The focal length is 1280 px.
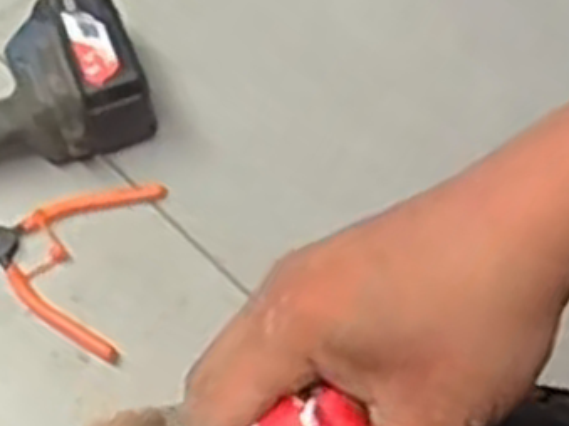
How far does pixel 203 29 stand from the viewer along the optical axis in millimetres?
1042

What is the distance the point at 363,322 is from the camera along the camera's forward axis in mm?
369

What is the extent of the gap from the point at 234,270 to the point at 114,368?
0.356 ft

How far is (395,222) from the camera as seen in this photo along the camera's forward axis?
0.382 m

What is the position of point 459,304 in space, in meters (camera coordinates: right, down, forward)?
(0.050, 0.026, 0.365)

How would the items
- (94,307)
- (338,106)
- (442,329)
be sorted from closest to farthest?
(442,329), (94,307), (338,106)

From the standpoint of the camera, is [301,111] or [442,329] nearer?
[442,329]

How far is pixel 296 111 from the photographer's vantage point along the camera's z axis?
39.34 inches

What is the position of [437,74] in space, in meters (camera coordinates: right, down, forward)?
(0.122, -0.111, 1.014)

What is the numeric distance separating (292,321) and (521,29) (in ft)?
2.448

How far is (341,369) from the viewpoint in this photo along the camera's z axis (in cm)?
37.8

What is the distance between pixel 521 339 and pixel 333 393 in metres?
0.062

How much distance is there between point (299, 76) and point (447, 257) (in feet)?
2.183

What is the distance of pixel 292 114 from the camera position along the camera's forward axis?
0.998 m

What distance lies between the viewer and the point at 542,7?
110.0 cm

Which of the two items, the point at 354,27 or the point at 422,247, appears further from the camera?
the point at 354,27

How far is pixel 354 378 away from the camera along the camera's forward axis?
38.1 centimetres

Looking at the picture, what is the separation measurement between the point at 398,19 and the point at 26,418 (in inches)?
17.56

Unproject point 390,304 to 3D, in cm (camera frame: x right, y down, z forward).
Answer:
(3.0, 2.6, 36.6)

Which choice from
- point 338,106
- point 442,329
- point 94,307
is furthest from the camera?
point 338,106

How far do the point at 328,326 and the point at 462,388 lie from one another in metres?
0.043

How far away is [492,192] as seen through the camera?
373 mm

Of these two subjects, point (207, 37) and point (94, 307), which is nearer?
point (94, 307)
